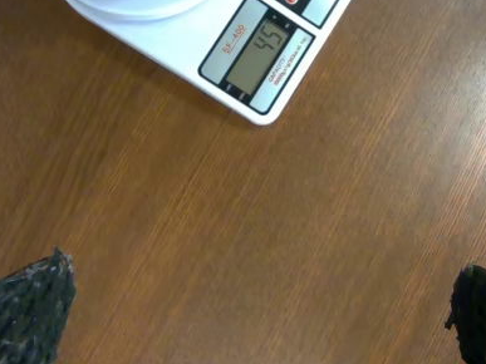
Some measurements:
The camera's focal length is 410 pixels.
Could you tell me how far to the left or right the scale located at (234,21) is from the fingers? Left by 2.4 cm.
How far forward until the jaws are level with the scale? 21.5 cm.
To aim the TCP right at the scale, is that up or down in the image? Up.
